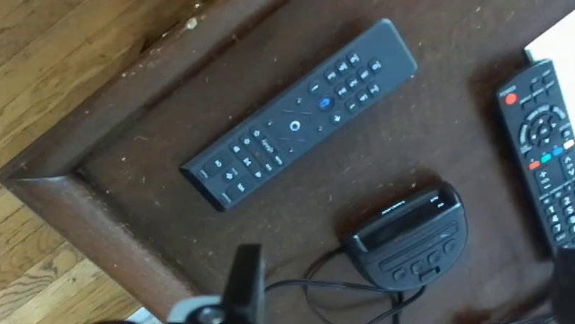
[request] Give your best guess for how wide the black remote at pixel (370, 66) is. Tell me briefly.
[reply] The black remote at pixel (370, 66): about 44 millimeters.
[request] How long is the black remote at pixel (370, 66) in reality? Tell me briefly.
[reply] 175 millimeters.
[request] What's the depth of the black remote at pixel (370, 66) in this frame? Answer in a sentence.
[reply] The depth is 366 millimeters.
